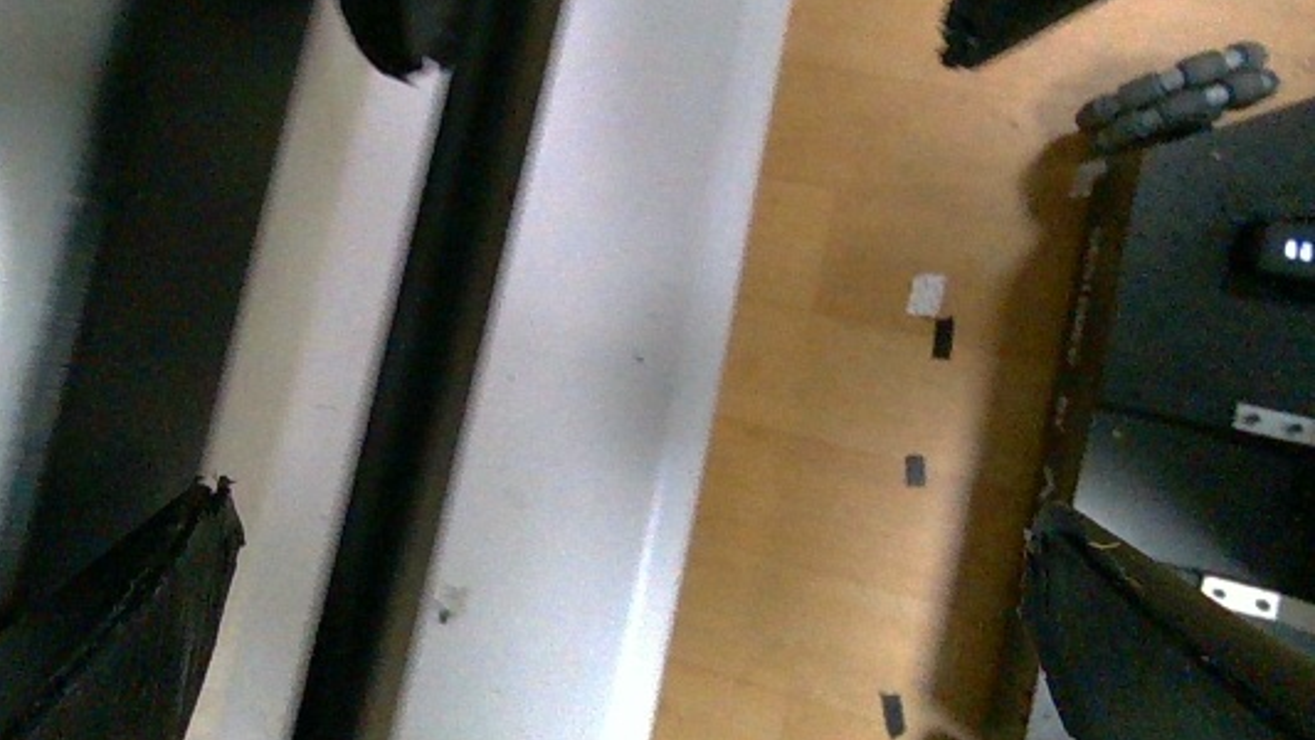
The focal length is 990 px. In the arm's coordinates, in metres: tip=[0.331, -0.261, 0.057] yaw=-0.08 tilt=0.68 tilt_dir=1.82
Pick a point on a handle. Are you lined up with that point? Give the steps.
Handle: pixel (440, 321)
Spot straight below the gripper: (700, 439)
Gap right in the image ≈ -0.011 m
Gap up in the image ≈ 0.015 m
Image right, in the arm's axes = (cos(yaw), sin(yaw)) = (cos(-0.08), sin(-0.08)) = (0.997, -0.080)
Image up, in the arm's axes = (-sin(yaw), cos(yaw)) = (0.080, 0.997)
Move = gap right × image right + gap up × image up = -0.011 × (0.997, -0.080) + 0.015 × (0.080, 0.997) = (-0.010, 0.016) m
New position = tip + move = (0.331, -0.261) + (-0.010, 0.016) = (0.321, -0.245) m
Distance to move = √((-0.010)² + 0.016²) = 0.019 m
Lined up (within 0.02 m)? 0.019 < 0.02, so yes
